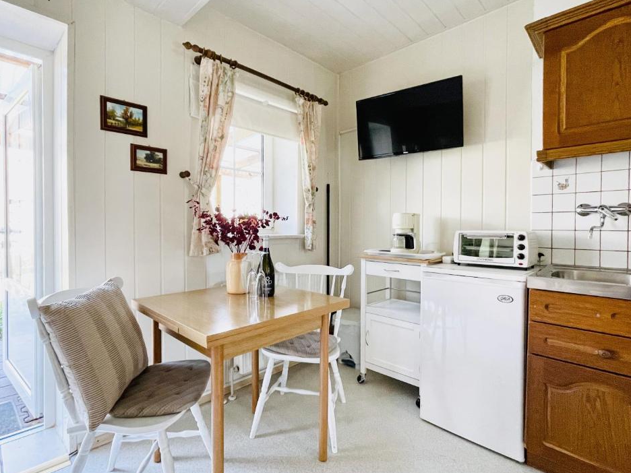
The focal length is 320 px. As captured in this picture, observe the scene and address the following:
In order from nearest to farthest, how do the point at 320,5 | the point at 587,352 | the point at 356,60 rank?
the point at 587,352 → the point at 320,5 → the point at 356,60

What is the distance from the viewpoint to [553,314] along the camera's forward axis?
1.56 metres

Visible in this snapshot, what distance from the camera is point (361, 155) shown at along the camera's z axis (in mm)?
2829

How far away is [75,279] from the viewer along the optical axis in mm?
1690

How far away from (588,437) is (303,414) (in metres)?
1.46

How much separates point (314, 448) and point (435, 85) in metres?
2.50

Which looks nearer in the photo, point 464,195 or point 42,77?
point 42,77

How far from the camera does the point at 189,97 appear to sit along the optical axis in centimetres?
212

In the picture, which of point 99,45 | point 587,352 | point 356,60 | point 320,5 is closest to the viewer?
point 587,352

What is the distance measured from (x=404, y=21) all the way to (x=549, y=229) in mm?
1776

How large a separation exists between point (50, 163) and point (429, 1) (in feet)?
8.40

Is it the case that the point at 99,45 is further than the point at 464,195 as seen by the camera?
No

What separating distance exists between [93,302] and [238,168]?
163cm

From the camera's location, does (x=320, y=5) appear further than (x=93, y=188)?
Yes

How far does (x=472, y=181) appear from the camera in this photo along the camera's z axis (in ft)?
7.90

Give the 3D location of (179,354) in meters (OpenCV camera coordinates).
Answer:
(-0.90, 0.77, 2.13)

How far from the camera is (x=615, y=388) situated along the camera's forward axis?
1.41m

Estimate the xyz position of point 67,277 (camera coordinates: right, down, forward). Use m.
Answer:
(-1.30, 0.21, 1.68)

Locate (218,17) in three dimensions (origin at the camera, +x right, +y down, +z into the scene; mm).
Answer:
(-686, -1554, 2274)

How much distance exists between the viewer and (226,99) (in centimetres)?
223

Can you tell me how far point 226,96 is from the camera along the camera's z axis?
2.22 m

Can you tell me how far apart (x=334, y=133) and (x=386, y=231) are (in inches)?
44.5

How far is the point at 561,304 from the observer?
5.05ft
